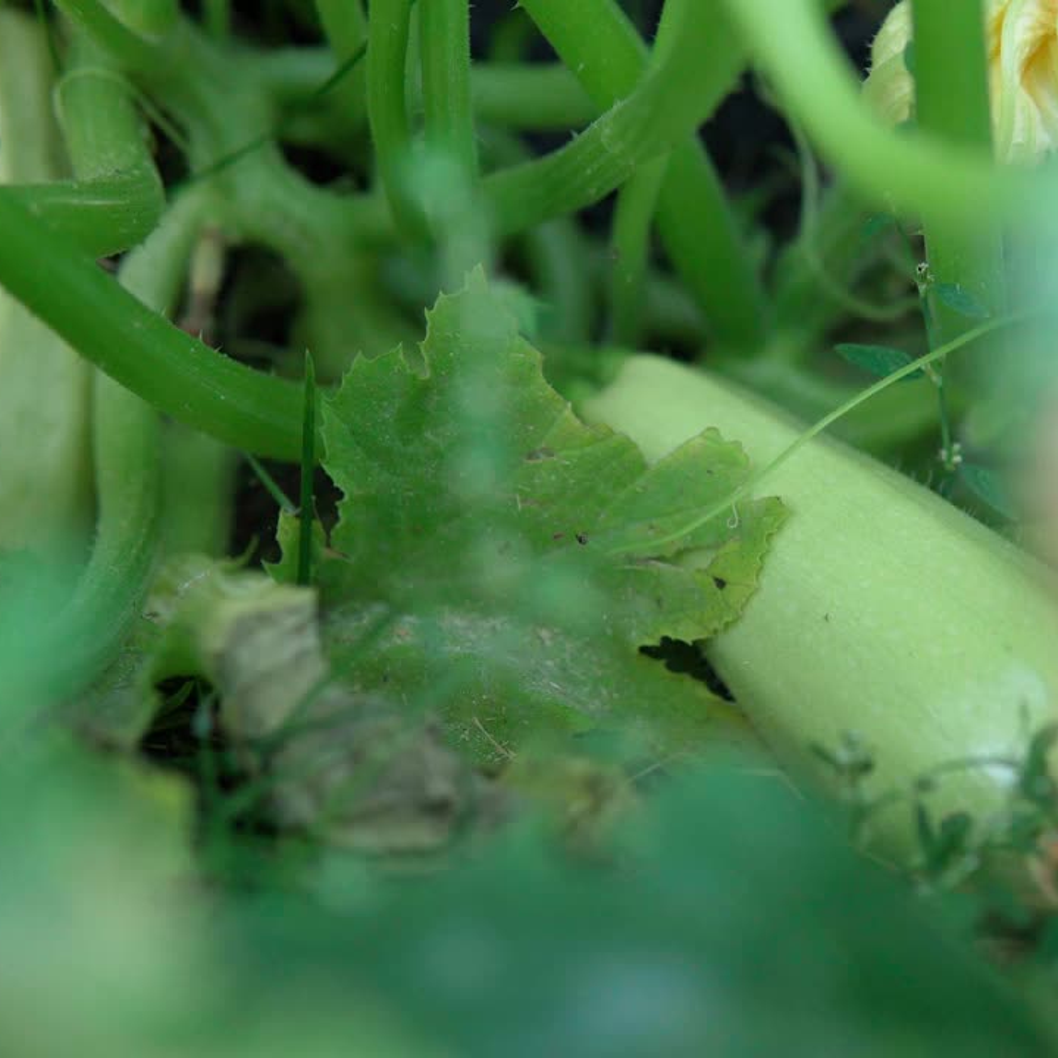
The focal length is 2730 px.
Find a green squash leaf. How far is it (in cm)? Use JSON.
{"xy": [525, 548], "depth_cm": 68.9}
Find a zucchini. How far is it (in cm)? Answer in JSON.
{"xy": [880, 616], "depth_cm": 68.7}
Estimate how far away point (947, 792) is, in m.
0.630
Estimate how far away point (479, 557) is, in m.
0.683
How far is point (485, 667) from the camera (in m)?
0.680
